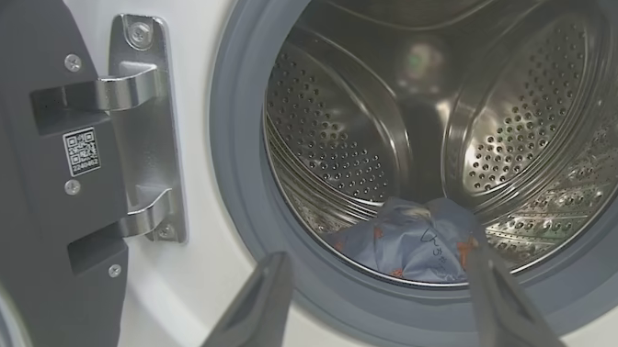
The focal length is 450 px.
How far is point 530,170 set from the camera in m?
0.567

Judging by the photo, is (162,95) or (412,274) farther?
(412,274)

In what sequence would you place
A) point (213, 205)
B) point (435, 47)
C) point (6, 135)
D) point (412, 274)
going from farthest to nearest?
1. point (435, 47)
2. point (412, 274)
3. point (213, 205)
4. point (6, 135)

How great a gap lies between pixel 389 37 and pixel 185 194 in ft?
1.158

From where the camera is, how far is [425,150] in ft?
1.969

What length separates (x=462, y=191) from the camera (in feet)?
1.973

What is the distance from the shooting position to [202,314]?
0.330 m

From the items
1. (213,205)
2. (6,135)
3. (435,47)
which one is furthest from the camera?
(435,47)

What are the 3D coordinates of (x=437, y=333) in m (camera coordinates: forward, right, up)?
(0.329, 0.097, -0.123)

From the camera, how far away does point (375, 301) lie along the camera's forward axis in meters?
0.346

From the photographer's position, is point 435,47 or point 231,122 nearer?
point 231,122

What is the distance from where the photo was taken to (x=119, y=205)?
248 mm

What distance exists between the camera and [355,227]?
472mm

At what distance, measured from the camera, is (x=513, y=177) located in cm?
57.4

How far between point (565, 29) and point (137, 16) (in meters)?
0.480

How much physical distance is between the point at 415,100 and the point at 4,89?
472 mm

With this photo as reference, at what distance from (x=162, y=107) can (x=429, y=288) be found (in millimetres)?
265

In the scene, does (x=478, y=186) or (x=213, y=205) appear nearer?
(x=213, y=205)

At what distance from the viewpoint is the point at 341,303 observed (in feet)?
1.056

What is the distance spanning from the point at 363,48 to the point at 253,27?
330mm

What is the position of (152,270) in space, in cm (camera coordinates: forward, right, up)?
(31.4, -10.1, -6.4)

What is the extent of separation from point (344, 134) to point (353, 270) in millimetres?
237

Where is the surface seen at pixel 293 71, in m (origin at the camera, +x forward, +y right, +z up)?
(0.545, -0.016, 0.121)
